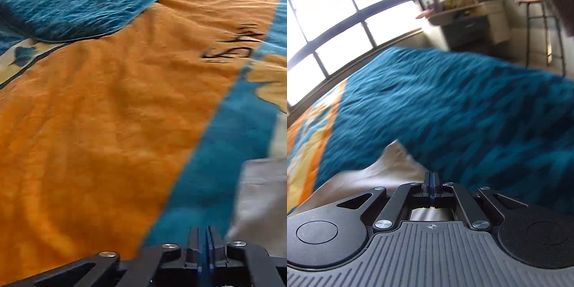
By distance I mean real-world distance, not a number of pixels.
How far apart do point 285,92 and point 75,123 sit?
0.884ft

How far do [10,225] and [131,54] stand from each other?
450 mm

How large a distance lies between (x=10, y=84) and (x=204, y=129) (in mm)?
620

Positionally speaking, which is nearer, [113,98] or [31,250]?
[31,250]

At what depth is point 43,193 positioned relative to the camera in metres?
0.272

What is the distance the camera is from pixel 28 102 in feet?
1.739

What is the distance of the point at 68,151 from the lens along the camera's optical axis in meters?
0.326

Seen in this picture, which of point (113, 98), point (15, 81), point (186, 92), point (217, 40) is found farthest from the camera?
point (15, 81)

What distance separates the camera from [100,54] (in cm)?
66.7

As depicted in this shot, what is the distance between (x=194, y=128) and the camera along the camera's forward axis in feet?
0.914

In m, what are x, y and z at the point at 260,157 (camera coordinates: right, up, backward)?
(0.093, -0.011, -0.217)

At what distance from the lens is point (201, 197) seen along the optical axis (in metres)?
0.204

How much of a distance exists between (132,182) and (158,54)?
1.201 ft

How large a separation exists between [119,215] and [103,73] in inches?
15.15

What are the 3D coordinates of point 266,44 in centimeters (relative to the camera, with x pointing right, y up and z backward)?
(20.9, 17.8, -45.3)

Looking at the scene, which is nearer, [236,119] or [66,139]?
[236,119]

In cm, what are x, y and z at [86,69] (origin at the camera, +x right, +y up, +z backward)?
(-12.6, 15.8, -59.6)

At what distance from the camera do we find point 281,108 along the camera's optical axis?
10.37 inches

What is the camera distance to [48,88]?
566 mm

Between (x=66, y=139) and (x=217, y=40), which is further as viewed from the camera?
(x=217, y=40)

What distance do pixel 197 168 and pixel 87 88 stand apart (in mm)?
326

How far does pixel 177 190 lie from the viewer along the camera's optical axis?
8.62 inches

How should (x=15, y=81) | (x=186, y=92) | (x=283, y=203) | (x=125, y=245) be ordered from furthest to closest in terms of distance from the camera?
(x=15, y=81) > (x=186, y=92) > (x=125, y=245) > (x=283, y=203)
